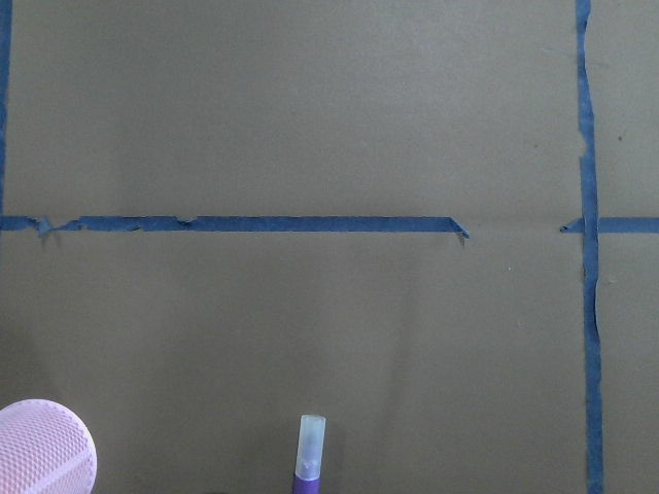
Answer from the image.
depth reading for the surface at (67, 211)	0.32 metres
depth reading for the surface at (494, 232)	0.31 metres
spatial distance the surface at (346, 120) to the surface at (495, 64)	0.11 metres
